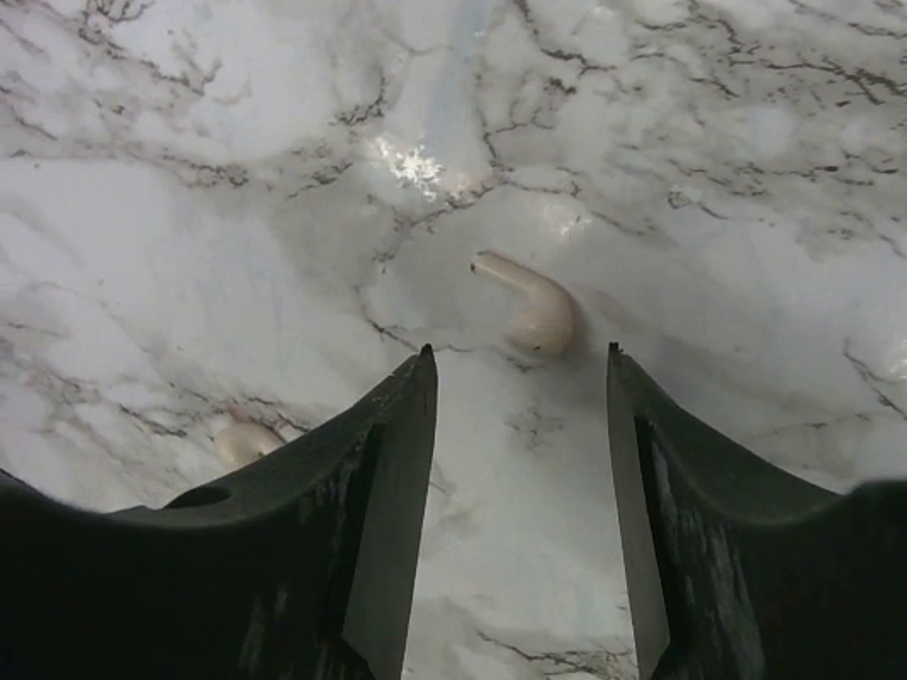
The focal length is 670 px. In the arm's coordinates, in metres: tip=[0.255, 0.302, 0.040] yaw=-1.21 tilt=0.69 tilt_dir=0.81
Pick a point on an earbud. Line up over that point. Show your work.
Earbud: at (243, 442)
Spot straight below the gripper: (553, 340)
Error right in the picture ≈ -0.103 m
Error up in the picture ≈ -0.044 m
Picture right, in the arm's axes = (cos(yaw), sin(yaw)) = (cos(-1.21), sin(-1.21)) = (0.353, -0.936)
Picture up, in the arm's axes = (-sin(yaw), cos(yaw)) = (0.936, 0.353)
Move = error right × picture right + error up × picture up = -0.103 × (0.353, -0.936) + (-0.044) × (0.936, 0.353) = (-0.078, 0.081) m
Target = tip + move = (0.255, 0.302) + (-0.078, 0.081) = (0.177, 0.383) m
Distance to move = √((-0.078)² + 0.081²) = 0.112 m
Lined up before moving (within 0.02 m)? 0.112 ≥ 0.02, so no
